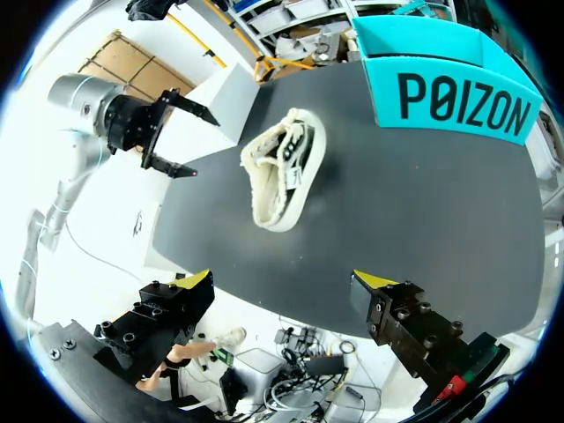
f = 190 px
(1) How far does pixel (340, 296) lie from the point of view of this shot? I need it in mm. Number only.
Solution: 253
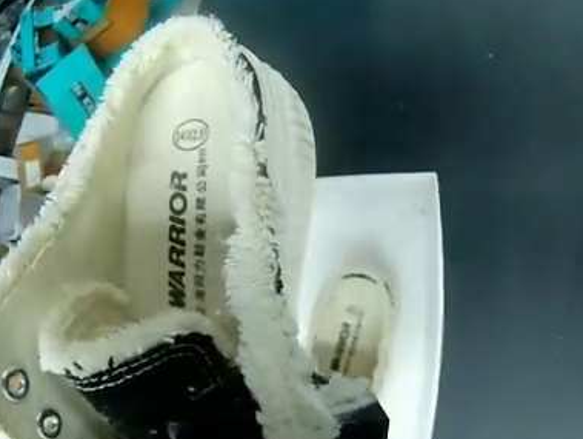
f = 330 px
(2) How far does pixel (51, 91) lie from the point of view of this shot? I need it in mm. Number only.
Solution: 1012
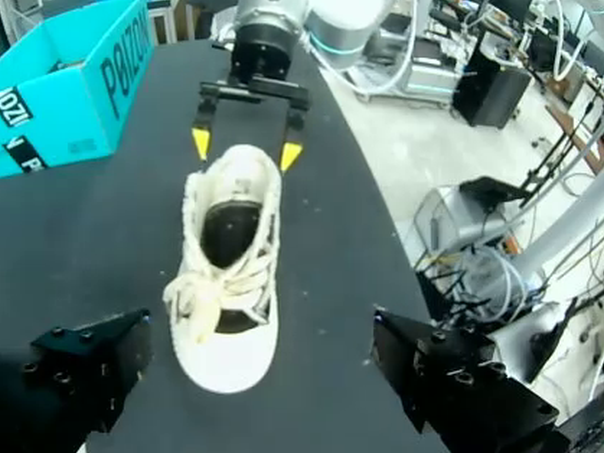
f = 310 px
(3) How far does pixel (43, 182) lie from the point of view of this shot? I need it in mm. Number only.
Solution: 328
